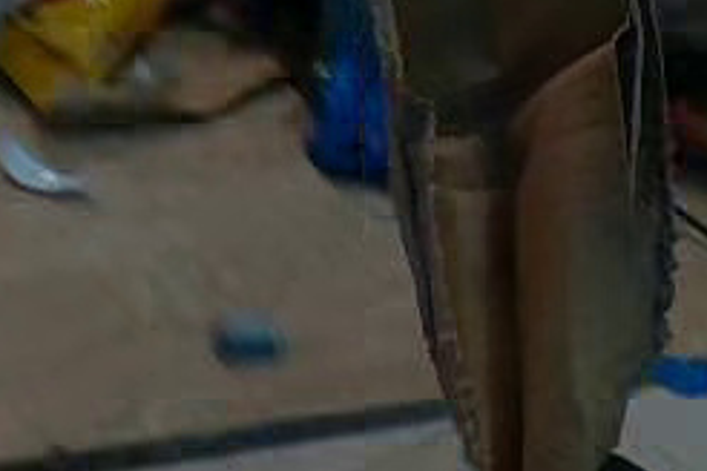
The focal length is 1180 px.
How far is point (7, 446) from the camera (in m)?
0.30
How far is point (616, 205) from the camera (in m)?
0.10
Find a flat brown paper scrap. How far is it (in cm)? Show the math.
Location: (527, 150)
Opposite edges: (391, 147), (668, 121)
Size in pixels = sqrt((668 - 391)^2 + (147 - 121)^2) = 278 px
Actual size ≈ 2.7 cm
Distance = focal length * actual size / size in pixels = 1180 * 2.7 / 278 = 11.5 cm
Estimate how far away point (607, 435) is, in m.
0.10
